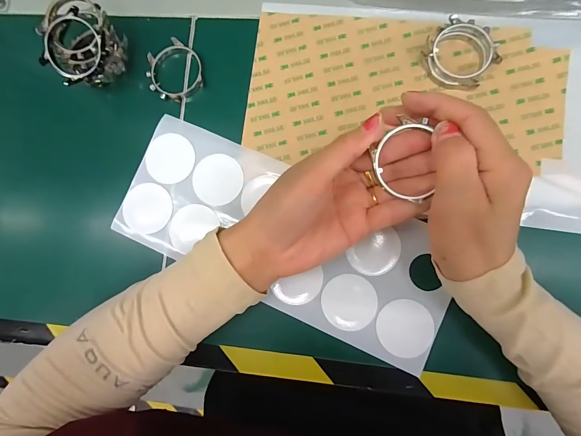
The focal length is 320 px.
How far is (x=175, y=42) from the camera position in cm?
28.2

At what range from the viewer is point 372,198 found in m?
0.216

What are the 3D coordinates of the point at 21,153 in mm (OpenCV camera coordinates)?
(-307, -73, 366)

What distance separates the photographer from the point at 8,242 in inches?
14.46

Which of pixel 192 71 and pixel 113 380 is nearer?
pixel 113 380

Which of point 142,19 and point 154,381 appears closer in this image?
point 154,381

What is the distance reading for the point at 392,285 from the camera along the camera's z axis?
250 millimetres

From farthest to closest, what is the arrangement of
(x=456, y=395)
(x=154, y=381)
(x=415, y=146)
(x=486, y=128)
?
1. (x=456, y=395)
2. (x=154, y=381)
3. (x=415, y=146)
4. (x=486, y=128)

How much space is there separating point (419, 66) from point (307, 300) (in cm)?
21.3

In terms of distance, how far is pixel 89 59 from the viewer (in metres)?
0.267

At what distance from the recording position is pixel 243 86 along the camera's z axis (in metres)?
0.280

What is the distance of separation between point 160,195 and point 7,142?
0.218 meters

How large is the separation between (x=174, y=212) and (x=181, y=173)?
3.4 cm

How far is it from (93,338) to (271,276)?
12.5 cm

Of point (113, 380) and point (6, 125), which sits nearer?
point (113, 380)

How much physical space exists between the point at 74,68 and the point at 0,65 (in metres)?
0.128

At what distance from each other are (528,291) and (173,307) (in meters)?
0.214

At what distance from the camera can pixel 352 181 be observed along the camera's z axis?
0.705 ft

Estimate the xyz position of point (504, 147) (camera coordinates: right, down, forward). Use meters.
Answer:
(0.112, -0.037, 0.168)

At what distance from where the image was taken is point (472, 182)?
16.7cm

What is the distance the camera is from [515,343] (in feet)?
0.621

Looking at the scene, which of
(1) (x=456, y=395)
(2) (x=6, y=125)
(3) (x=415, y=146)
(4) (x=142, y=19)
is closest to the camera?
(3) (x=415, y=146)

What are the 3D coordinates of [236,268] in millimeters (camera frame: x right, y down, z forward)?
(-35, 33, 207)
